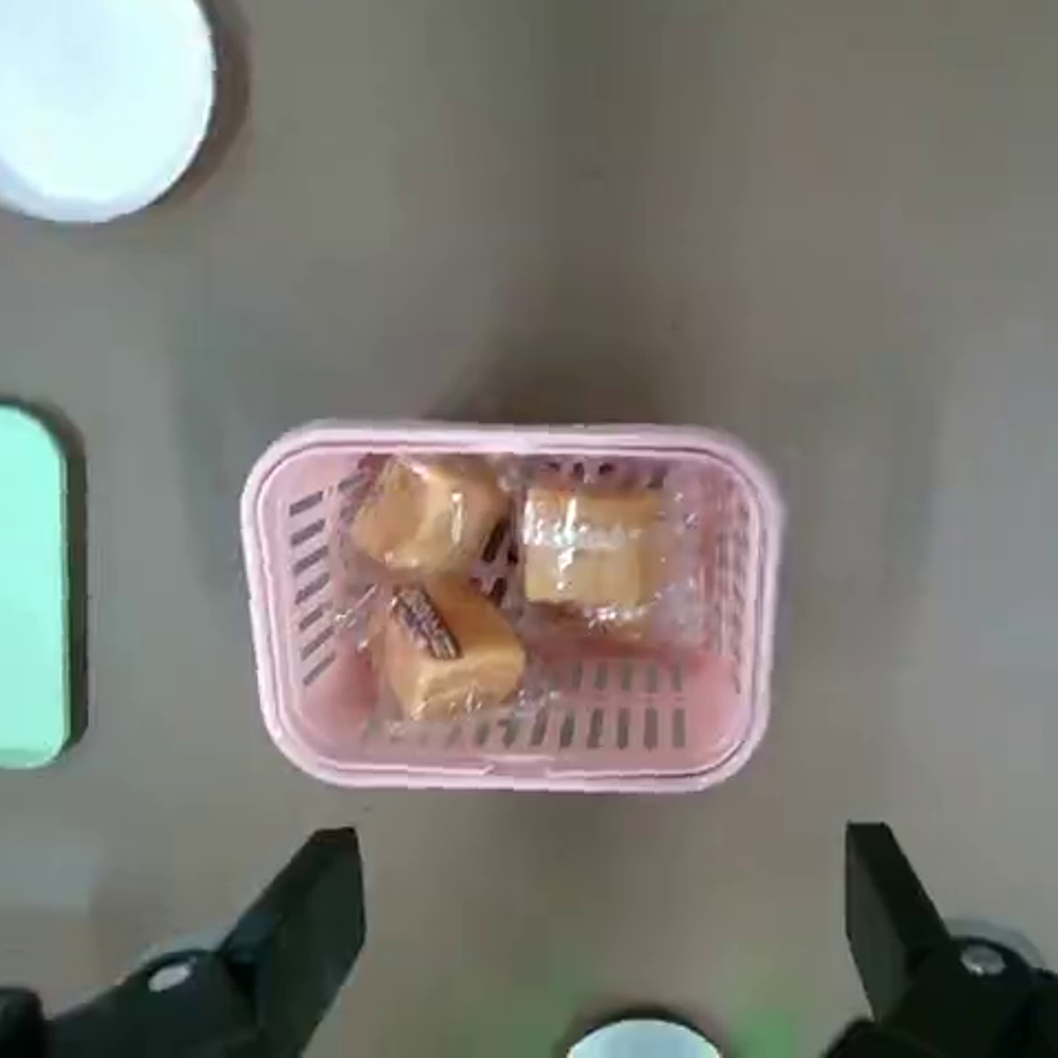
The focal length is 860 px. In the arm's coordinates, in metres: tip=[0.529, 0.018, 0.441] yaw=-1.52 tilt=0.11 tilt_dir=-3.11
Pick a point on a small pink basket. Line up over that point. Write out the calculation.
Small pink basket: at (642, 721)
Spot straight below the gripper: (647, 467)
Error right in the image ≈ -0.004 m
Error up in the image ≈ -0.147 m
Image right, in the arm's axes = (cos(yaw), sin(yaw)) = (cos(-1.52), sin(-1.52)) = (0.051, -0.999)
Image up, in the arm's axes = (-sin(yaw), cos(yaw)) = (0.999, 0.051)
Move = error right × image right + error up × image up = -0.004 × (0.051, -0.999) + (-0.147) × (0.999, 0.051) = (-0.147, -0.004) m
Goal = tip + move = (0.529, 0.018) + (-0.147, -0.004) = (0.382, 0.014) m
Distance to move = √((-0.147)² + (-0.004)²) = 0.147 m
Lined up before the move (within 0.02 m)? 0.147 ≥ 0.02, so no
